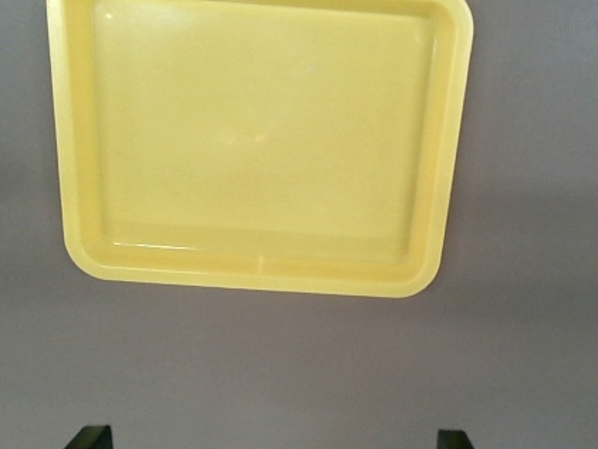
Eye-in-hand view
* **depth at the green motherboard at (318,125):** Not visible.
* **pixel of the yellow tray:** (257,125)
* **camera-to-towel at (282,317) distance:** Can't see any towel.
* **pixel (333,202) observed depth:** 49.9 centimetres.
